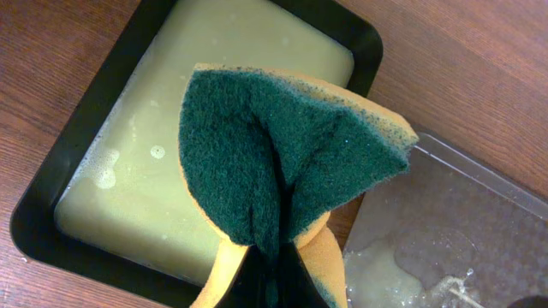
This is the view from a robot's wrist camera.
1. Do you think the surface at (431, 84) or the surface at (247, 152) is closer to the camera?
The surface at (247, 152)
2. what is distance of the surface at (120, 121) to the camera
~23 cm
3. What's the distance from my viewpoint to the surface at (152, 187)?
~23 cm
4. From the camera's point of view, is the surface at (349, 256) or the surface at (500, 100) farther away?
The surface at (500, 100)
